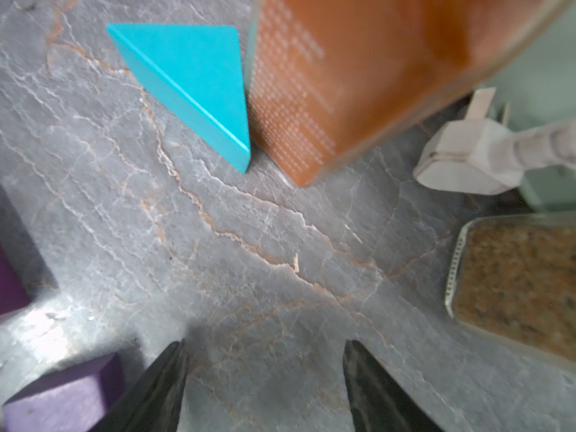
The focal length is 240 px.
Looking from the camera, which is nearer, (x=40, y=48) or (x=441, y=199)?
(x=40, y=48)

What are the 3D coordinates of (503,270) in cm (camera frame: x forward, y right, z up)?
(10.5, 8.5, -2.0)

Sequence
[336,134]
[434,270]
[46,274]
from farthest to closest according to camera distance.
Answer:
[434,270] > [46,274] > [336,134]

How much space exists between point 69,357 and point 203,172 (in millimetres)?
84

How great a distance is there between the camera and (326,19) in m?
0.04

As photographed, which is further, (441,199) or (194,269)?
(441,199)

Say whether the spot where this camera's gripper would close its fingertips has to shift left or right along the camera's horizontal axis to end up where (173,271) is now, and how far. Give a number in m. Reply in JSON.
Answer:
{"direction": "left", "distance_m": 0.039}

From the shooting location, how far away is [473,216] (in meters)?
0.13

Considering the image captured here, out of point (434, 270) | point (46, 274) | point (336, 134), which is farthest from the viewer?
point (434, 270)

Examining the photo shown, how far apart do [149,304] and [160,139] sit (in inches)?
2.51

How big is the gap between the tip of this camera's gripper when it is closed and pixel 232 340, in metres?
0.02

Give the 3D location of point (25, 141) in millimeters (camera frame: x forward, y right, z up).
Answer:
(85, -104, 27)

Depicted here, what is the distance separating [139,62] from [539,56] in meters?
0.14

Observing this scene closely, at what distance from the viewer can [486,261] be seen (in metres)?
0.11

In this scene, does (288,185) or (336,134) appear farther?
(288,185)

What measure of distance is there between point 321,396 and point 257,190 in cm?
8.8

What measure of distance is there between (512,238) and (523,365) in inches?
2.89

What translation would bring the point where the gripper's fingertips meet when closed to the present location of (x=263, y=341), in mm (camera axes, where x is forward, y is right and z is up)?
(8, -2, 0)

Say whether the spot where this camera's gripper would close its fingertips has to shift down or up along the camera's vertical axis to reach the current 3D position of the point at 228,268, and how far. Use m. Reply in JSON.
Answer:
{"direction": "up", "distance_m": 0.030}

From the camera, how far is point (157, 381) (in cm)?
6.8

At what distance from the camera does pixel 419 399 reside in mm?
119

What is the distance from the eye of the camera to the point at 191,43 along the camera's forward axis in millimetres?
75

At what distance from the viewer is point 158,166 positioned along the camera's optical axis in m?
0.10

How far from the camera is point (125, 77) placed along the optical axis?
0.10 meters

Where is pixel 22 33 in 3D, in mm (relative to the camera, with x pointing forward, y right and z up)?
(87, -108, 69)

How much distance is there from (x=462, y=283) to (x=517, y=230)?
2.9 cm

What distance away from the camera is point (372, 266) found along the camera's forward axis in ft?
0.39
